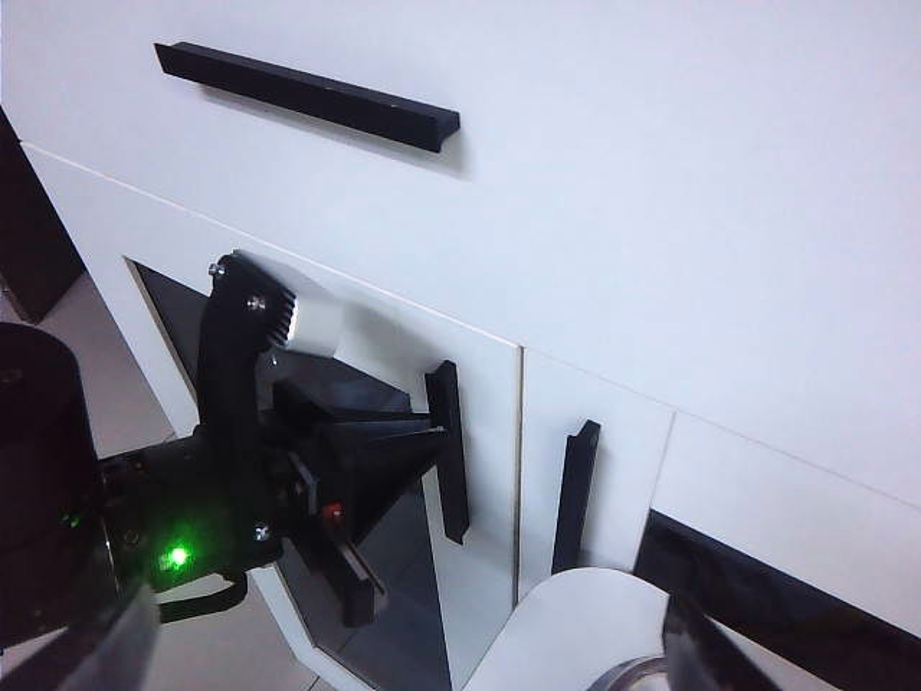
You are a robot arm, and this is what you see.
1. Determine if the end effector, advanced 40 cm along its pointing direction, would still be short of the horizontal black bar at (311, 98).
No
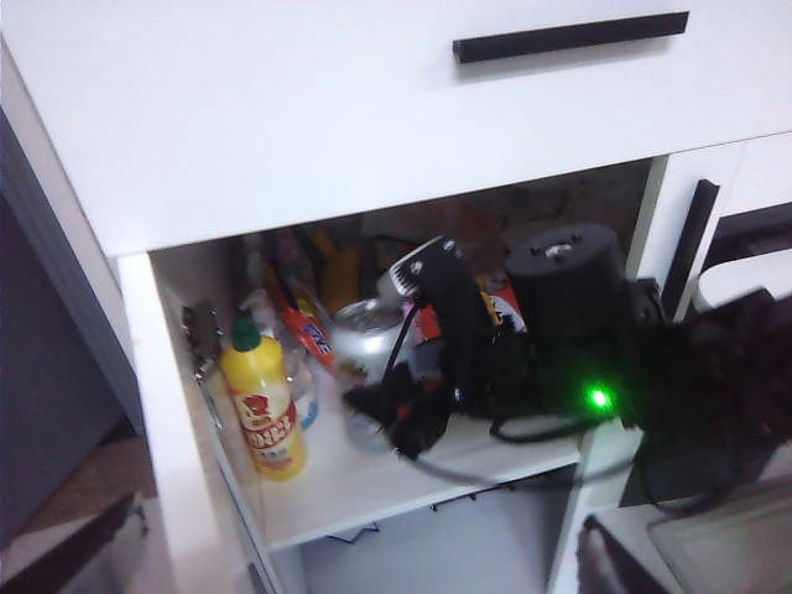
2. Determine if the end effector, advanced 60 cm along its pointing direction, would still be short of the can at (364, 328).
No
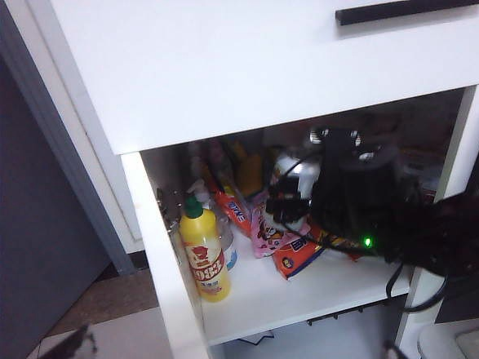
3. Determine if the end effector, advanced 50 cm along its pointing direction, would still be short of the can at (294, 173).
No
